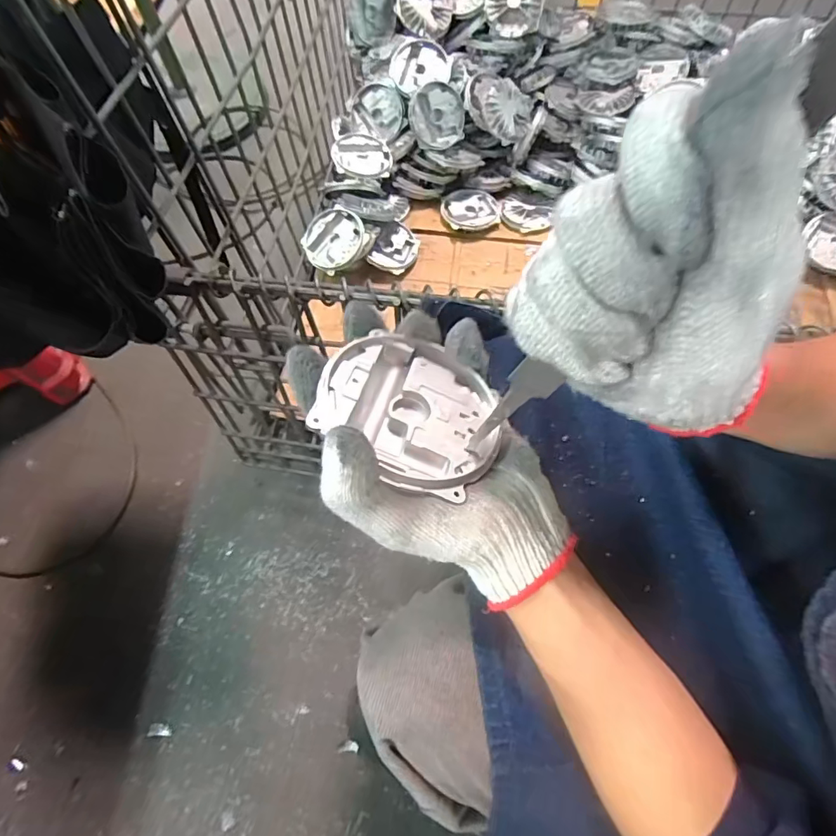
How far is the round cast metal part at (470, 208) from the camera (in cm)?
96.3
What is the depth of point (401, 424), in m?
0.286
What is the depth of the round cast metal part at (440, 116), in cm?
94.3
